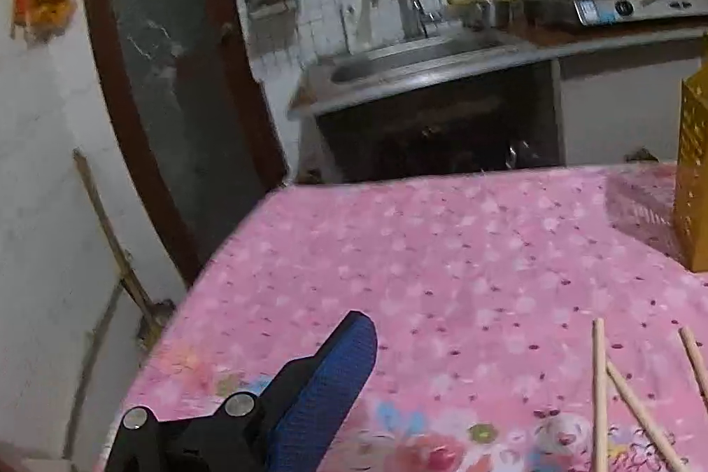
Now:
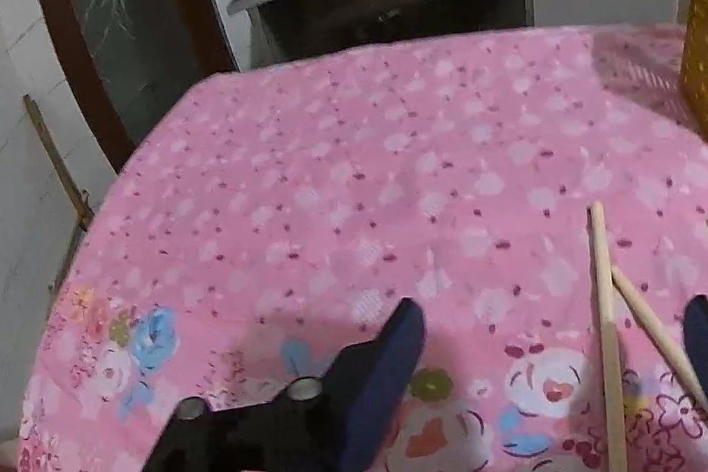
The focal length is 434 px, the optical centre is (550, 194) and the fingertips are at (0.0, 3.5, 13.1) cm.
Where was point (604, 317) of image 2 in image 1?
[599, 394]
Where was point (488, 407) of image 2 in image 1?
[521, 448]
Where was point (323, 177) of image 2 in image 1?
[400, 291]
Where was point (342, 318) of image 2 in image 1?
[422, 391]
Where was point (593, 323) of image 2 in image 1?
[592, 398]
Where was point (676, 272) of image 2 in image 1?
[652, 364]
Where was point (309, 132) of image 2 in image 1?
[385, 252]
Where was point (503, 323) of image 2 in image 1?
[532, 397]
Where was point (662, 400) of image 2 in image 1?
[634, 447]
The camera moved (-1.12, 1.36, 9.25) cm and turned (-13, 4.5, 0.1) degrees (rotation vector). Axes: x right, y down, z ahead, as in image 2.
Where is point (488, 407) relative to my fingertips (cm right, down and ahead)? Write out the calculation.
Same point in image 1: (521, 448)
Lens distortion: too large to triangulate
Depth by eye ≈ 13.7 cm
Right of the camera ≈ -2.2 cm
Down from the camera ≈ 7.4 cm
Offset = (right, down, depth) − fingertips = (-2.2, 7.4, 13.7) − (0.0, 3.5, 13.1) = (-2.2, 3.9, 0.6) cm
Would closing now pinch that exact spot? no
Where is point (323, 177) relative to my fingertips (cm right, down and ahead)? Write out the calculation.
Same point in image 1: (400, 291)
Lens distortion: too large to triangulate
Depth by eye ≈ 22.6 cm
Right of the camera ≈ -13.1 cm
Down from the camera ≈ -1.0 cm
Offset = (right, down, depth) − fingertips = (-13.1, -1.0, 22.6) − (0.0, 3.5, 13.1) = (-13.1, -4.5, 9.5) cm
Would closing now pinch that exact spot? no
